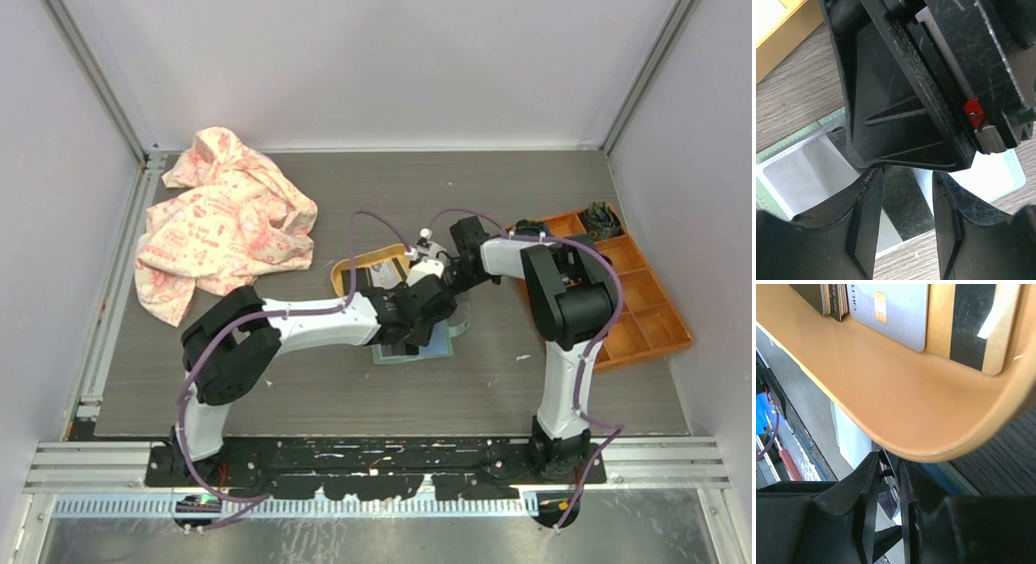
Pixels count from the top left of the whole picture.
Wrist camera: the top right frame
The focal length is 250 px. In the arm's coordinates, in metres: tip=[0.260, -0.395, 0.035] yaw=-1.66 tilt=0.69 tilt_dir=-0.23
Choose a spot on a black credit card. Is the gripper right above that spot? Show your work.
Black credit card: pixel (905, 201)
Going straight down, the gripper lands at: (903, 163)
Offset right in the picture ≈ 0.000 m
Offset up in the picture ≈ -0.024 m
Picture right, in the arm's axes = (cos(yaw), sin(yaw)) = (cos(-1.66), sin(-1.66)) = (-0.089, -0.996)
Picture up, in the arm's axes = (-sin(yaw), cos(yaw)) = (0.996, -0.089)
Move = offset right × picture right + offset up × picture up = 0.000 × (-0.089, -0.996) + (-0.024) × (0.996, -0.089) = (-0.024, 0.002) m
Goal = tip + move = (0.260, -0.395) + (-0.024, 0.002) = (0.236, -0.393) m
Length of the move = √((-0.024)² + 0.002²) = 0.024 m
Lined up (within 0.02 m)? 0.024 ≥ 0.02, so no
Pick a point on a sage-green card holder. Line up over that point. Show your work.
Sage-green card holder: pixel (798, 175)
Going straight down, the gripper lands at: (903, 163)
Offset right in the picture ≈ -0.069 m
Offset up in the picture ≈ -0.007 m
Picture right, in the arm's axes = (cos(yaw), sin(yaw)) = (cos(-1.66), sin(-1.66)) = (-0.089, -0.996)
Picture up, in the arm's axes = (-sin(yaw), cos(yaw)) = (0.996, -0.089)
Move = offset right × picture right + offset up × picture up = -0.069 × (-0.089, -0.996) + (-0.007) × (0.996, -0.089) = (-0.001, 0.069) m
Goal = tip + move = (0.260, -0.395) + (-0.001, 0.069) = (0.259, -0.326) m
Length of the move = √((-0.001)² + 0.069²) = 0.069 m
Lined up before the move (within 0.02 m)? 0.069 ≥ 0.02, so no
